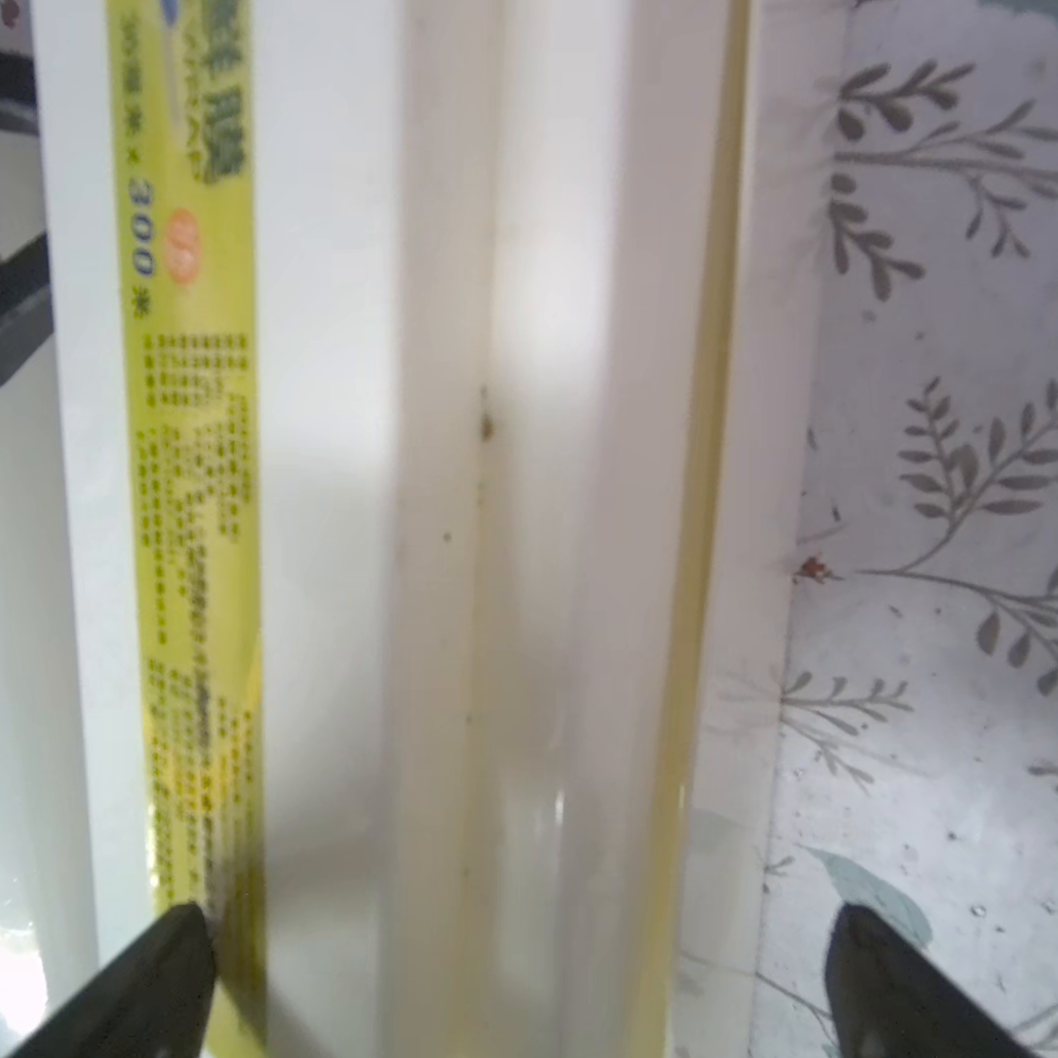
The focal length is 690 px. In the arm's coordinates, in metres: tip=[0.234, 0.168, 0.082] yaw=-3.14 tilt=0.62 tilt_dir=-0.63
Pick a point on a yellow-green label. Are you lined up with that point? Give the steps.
Yellow-green label: pixel (177, 2)
Where the gripper would land, going straight down: (682, 761)
Gap right in the image ≈ -0.033 m
Gap up in the image ≈ 0.110 m
Image right, in the arm's axes = (cos(yaw), sin(yaw)) = (cos(-3.14), sin(-3.14)) = (-1.000, -0.002)
Image up, in the arm's axes = (-sin(yaw), cos(yaw)) = (0.002, -1.000)
Move = gap right × image right + gap up × image up = -0.033 × (-1.000, -0.002) + 0.110 × (0.002, -1.000) = (0.033, -0.110) m
Target = tip + move = (0.234, 0.168) + (0.033, -0.110) = (0.267, 0.058) m
Length of the move = √(0.033² + (-0.110)²) = 0.115 m
Lined up (within 0.02 m)? 0.115 ≥ 0.02, so no
